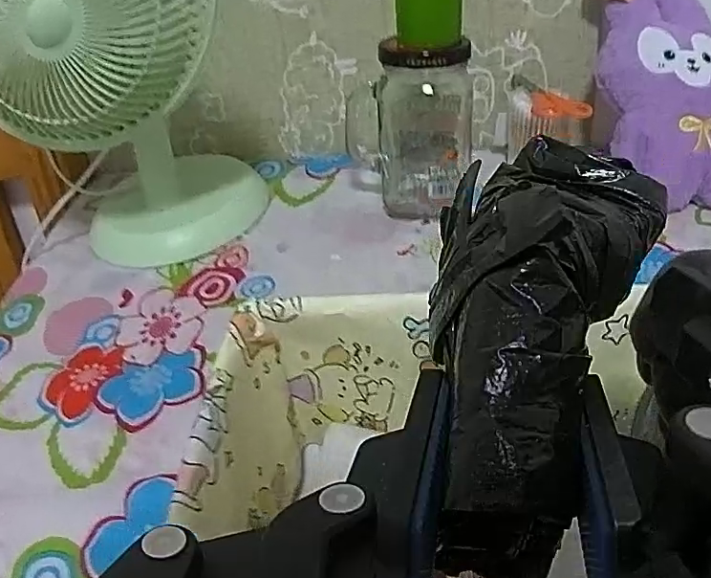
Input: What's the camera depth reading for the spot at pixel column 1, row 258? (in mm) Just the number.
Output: 657
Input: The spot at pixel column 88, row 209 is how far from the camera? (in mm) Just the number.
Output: 553
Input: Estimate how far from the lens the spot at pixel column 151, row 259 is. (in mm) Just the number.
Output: 461
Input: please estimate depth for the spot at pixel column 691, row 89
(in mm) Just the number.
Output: 415
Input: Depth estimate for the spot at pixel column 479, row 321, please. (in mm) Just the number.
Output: 99
